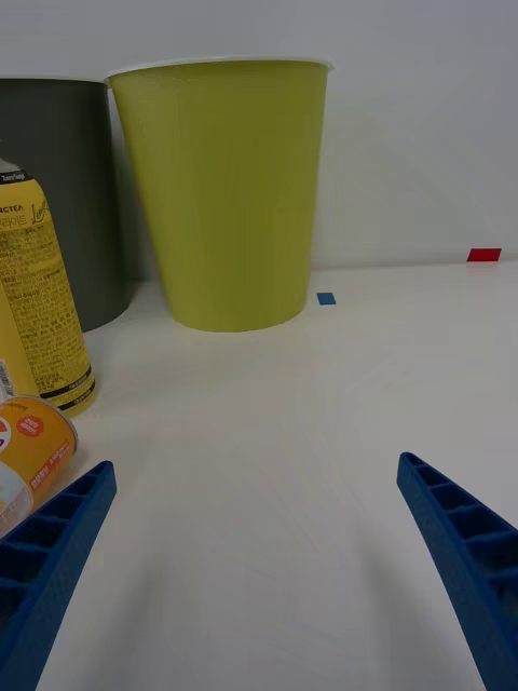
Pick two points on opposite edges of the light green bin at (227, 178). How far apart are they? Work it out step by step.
Actual size ≈ 22.8 cm
Edge pixels: (218, 61), (225, 331)
Size in pixels = √((225 - 218)² + (331 - 61)²) = 270 px
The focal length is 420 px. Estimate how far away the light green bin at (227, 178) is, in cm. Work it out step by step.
Depth = focal length × actual size / size in pixels = 420 × 22.8 / 270 = 35.5 cm
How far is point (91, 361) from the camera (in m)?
0.391
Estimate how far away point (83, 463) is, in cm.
27.0
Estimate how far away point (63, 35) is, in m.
0.446
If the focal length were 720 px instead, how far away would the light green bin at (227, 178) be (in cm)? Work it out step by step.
Depth = focal length × actual size / size in pixels = 720 × 22.8 / 270 = 60.8 cm
